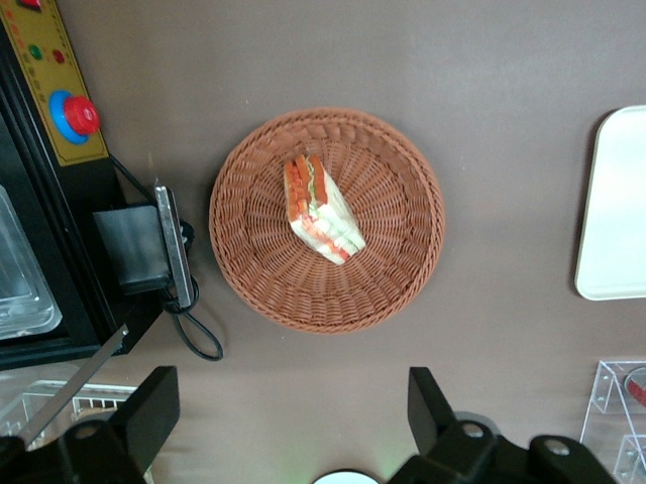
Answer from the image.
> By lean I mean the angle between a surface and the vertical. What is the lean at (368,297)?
44 degrees
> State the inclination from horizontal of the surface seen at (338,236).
40 degrees
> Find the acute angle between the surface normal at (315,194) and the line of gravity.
64 degrees
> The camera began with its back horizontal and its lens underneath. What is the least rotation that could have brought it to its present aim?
18 degrees
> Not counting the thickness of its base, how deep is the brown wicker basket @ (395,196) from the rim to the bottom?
44 mm
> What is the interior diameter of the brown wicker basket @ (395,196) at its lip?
265 mm
